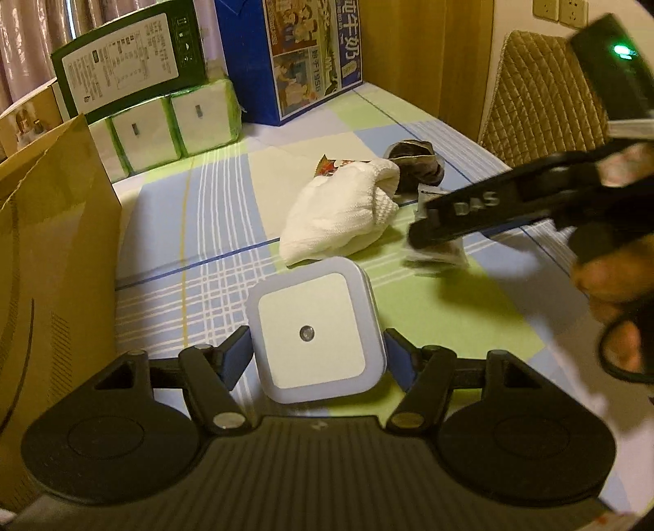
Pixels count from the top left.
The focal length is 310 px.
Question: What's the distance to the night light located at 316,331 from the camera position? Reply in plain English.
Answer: Measured from the camera, the night light located at 316,331 is 13.1 centimetres away.

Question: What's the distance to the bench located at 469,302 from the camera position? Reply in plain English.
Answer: Measured from the camera, the bench located at 469,302 is 19.3 centimetres away.

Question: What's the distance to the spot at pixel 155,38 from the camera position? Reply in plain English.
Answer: Measured from the camera, the spot at pixel 155,38 is 25.7 centimetres away.

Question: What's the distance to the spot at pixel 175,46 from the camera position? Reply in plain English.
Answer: Measured from the camera, the spot at pixel 175,46 is 27.5 centimetres away.

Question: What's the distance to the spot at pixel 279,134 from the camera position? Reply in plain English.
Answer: Measured from the camera, the spot at pixel 279,134 is 39.7 centimetres away.

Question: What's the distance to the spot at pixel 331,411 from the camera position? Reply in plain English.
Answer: Measured from the camera, the spot at pixel 331,411 is 14.9 centimetres away.

